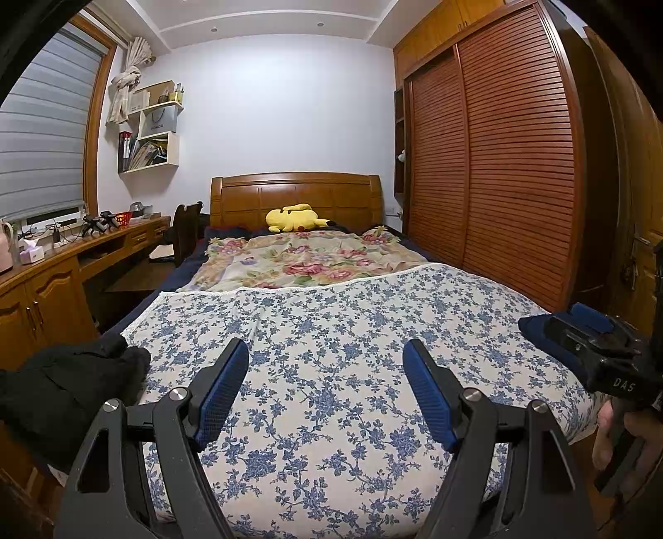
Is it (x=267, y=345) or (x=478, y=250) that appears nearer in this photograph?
(x=267, y=345)

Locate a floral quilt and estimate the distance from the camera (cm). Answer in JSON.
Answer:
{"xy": [307, 261], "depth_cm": 136.3}

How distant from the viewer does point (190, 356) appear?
0.55m

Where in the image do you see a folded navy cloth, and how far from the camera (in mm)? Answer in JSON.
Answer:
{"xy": [538, 332], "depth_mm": 505}

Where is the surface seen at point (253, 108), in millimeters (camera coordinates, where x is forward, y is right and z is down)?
(1748, -614, -1457)

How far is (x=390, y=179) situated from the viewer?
215.4 cm

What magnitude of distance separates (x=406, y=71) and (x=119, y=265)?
98.01 inches

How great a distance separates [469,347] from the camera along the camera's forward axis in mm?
583

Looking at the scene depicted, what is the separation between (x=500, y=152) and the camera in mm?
841

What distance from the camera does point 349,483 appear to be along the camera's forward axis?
26.6 cm

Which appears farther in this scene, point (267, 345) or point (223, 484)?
point (267, 345)

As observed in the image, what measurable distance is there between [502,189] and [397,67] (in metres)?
1.75

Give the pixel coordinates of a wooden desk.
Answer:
(62, 256)

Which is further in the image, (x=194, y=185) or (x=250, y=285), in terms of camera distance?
(x=194, y=185)

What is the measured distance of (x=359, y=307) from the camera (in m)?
0.83

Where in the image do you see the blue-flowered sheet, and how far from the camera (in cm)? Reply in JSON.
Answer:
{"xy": [331, 290], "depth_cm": 95.0}

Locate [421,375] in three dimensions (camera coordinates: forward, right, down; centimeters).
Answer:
(9.6, 4.0, 3.9)

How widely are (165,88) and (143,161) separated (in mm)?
705

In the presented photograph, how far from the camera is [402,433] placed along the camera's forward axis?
0.35 m

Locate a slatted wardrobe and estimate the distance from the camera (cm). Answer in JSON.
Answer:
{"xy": [497, 166], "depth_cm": 88.3}

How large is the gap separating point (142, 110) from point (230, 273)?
5.796ft

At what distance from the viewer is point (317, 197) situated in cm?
200.4

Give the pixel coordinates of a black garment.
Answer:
(70, 385)
